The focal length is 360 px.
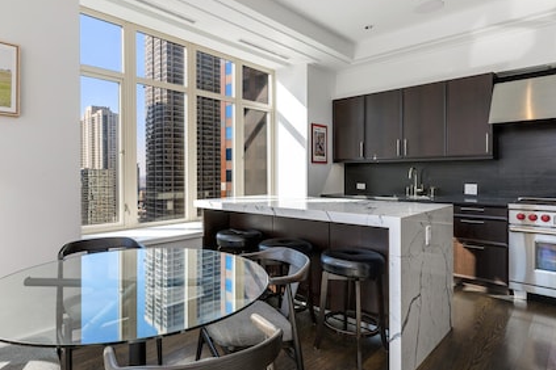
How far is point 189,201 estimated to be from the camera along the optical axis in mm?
4194

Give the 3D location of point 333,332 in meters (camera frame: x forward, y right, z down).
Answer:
(2.82, 0.41, 1.13)

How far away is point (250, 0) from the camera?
335cm

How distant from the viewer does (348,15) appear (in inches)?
158

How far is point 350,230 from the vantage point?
271 centimetres

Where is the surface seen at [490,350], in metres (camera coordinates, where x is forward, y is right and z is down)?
(2.59, 1.44, 1.13)

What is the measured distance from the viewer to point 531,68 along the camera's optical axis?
3.94 m

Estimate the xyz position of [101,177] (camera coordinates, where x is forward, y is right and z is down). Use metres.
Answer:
(3.38, -1.74, -0.07)

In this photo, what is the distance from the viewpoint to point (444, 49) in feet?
14.6

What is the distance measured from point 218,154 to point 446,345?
3.15 m

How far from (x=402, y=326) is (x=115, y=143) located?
296 centimetres

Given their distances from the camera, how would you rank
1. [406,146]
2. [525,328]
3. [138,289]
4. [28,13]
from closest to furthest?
[138,289] < [28,13] < [525,328] < [406,146]

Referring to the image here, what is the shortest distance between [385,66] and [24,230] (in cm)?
456

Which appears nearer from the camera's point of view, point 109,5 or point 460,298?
point 109,5

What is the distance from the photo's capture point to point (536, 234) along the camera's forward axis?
11.5 feet

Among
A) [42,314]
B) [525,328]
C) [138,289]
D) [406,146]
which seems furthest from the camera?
[406,146]

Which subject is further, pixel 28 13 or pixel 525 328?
pixel 525 328

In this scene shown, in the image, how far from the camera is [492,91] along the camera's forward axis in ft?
13.3

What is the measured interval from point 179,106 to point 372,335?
3.05 metres

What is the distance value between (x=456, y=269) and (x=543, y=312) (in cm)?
77

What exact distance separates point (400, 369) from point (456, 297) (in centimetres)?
189

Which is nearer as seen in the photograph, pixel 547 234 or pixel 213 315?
pixel 213 315

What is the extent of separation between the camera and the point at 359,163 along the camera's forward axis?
5.45 metres
